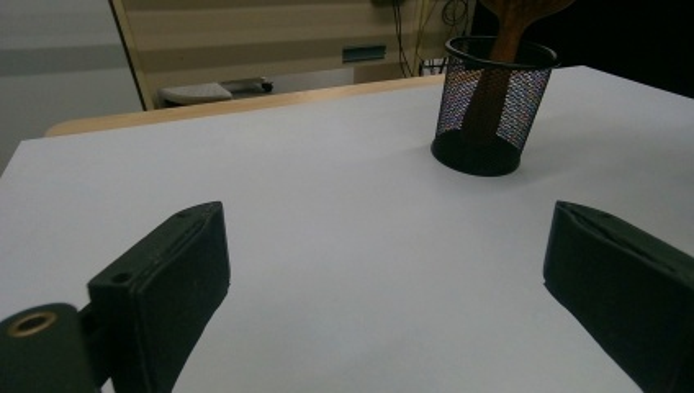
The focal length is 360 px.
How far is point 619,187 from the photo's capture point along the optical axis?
30.4 centimetres

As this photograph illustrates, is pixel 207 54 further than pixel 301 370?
Yes

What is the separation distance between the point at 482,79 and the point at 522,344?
0.19m

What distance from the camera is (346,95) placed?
1.663 feet

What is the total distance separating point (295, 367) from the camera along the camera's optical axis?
166 mm

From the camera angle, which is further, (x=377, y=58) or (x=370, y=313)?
(x=377, y=58)

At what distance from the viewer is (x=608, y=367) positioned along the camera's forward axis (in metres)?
0.17

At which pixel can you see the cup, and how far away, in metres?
(490, 105), 0.281 metres

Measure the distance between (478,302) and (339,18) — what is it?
4.839ft

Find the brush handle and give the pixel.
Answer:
(501, 56)

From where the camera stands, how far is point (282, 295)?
0.20 m

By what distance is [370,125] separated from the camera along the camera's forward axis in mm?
393

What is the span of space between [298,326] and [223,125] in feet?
0.88

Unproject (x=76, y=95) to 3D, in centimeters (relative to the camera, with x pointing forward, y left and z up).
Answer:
(116.0, 89.1, 32.9)

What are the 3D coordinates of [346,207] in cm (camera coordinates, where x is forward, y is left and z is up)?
(26.9, 0.0, -0.9)

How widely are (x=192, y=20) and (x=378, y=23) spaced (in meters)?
0.75

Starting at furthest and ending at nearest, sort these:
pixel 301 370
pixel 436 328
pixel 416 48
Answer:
1. pixel 416 48
2. pixel 436 328
3. pixel 301 370

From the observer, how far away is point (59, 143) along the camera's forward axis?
1.101ft

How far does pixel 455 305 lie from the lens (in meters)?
0.20
